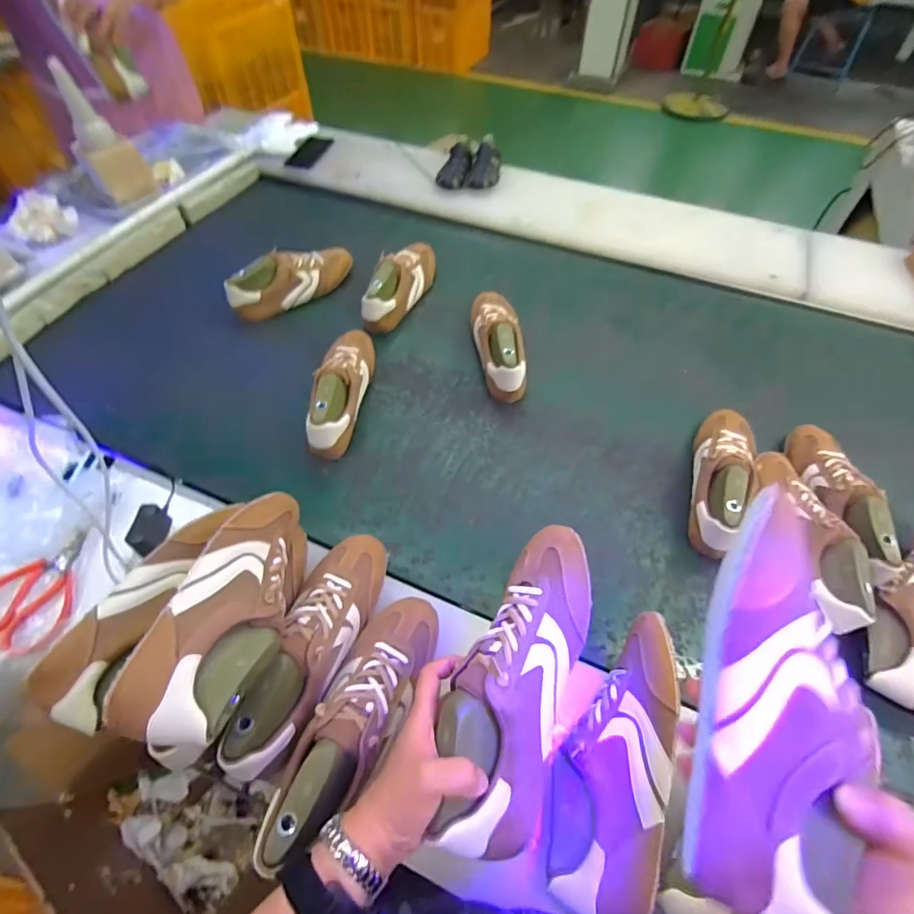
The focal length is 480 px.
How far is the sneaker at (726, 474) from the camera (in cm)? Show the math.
Edges: (727, 408), (712, 558)
Real size across the line of sight ≈ 22.6 cm
Size in the image = sqrt((727 - 712)^2 + (558 - 408)^2) = 151 px
Depth = focal length * real size / size in the image = 480 * 22.6 / 151 = 71.8 cm
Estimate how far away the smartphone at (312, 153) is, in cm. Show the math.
Edges: (284, 165), (333, 140)
Real size across the line of sight ≈ 14.7 cm
Size in the image = sqrt((333 - 284)^2 + (165 - 140)^2) = 55 px
Depth = focal length * real size / size in the image = 480 * 14.7 / 55 = 128.3 cm
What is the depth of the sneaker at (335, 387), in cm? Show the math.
Edges: (358, 329), (315, 455)
Real size across the line of sight ≈ 22.2 cm
Size in the image = sqrt((358 - 315)^2 + (455 - 329)^2) = 133 px
Depth = focal length * real size / size in the image = 480 * 22.2 / 133 = 80.1 cm
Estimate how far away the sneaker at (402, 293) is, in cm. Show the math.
Edges: (432, 248), (364, 325)
Real size across the line of sight ≈ 20.8 cm
Size in the image = sqrt((432 - 364)^2 + (325 - 248)^2) = 103 px
Depth = focal length * real size / size in the image = 480 * 20.8 / 103 = 96.9 cm
